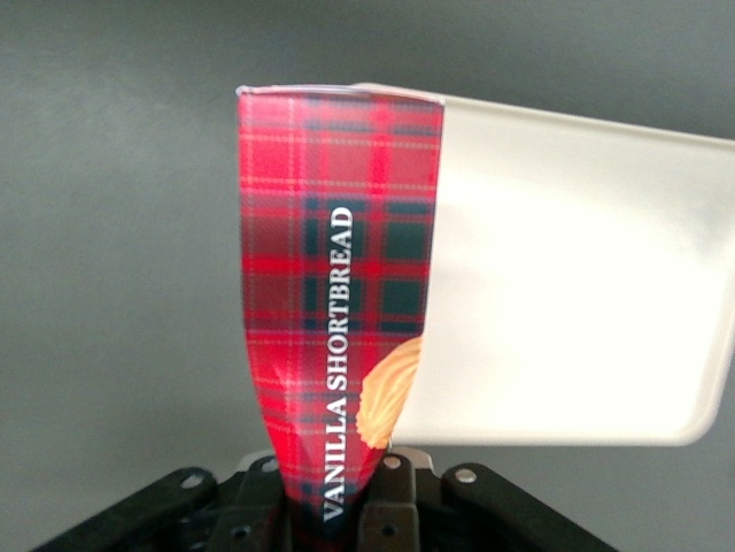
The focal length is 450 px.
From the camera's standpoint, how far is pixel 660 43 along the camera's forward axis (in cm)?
35.1

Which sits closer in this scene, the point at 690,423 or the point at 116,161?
the point at 116,161

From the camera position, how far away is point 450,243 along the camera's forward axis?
0.350m

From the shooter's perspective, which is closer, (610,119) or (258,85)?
(258,85)

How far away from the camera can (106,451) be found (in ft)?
1.114

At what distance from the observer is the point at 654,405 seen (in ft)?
1.339

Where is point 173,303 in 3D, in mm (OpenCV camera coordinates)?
(-145, 15, 328)

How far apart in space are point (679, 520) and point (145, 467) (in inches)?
19.61

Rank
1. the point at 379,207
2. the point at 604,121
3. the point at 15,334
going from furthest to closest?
the point at 604,121, the point at 15,334, the point at 379,207

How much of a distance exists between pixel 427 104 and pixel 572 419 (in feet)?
1.271

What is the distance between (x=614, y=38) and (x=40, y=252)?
45.3 cm

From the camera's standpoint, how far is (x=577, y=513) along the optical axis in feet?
1.374

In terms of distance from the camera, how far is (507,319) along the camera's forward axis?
0.367 metres

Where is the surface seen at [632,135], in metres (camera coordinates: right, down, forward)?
(0.212, -0.119, 0.358)

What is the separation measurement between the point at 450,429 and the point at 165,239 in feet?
0.888

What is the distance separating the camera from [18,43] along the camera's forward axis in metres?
0.284

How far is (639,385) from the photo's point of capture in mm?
401

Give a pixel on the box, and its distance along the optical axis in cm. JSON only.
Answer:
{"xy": [333, 311], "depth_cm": 9.2}
